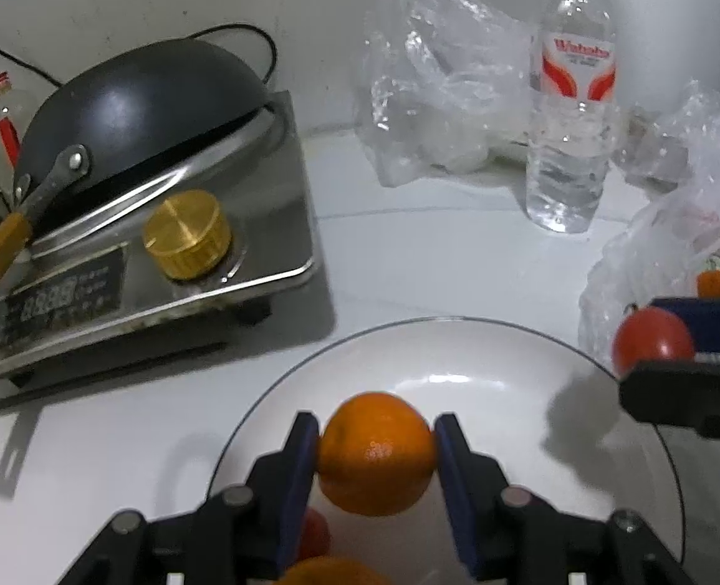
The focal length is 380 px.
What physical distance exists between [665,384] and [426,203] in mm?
275

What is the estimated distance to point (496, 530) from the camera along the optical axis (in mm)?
65

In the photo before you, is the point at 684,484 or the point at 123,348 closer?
the point at 684,484

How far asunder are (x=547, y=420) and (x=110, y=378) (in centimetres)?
26.1

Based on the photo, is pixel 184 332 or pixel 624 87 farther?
pixel 624 87

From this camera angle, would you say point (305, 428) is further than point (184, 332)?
No

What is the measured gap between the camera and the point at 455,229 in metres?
0.289

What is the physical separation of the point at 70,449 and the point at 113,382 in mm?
56

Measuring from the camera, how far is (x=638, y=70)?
0.494m

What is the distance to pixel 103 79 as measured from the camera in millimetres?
230

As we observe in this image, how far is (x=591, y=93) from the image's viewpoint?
0.196m

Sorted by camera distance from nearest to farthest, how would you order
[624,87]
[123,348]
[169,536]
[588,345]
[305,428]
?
[169,536] → [305,428] → [588,345] → [123,348] → [624,87]

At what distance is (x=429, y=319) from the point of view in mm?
171

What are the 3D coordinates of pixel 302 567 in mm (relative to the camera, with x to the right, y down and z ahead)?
(-17, 78, 87)

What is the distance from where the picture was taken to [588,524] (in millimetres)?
62

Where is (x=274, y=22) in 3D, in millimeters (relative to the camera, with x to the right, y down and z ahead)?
(-121, -381, 428)

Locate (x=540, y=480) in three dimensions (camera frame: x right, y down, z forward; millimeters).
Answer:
(73, 75, 128)

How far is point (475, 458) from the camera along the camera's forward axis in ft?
0.291

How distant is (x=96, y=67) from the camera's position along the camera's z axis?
0.779 ft

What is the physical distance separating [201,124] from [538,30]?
10.18 inches

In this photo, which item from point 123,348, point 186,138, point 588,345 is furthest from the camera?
point 186,138

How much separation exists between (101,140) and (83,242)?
0.093 meters

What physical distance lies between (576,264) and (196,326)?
257 mm
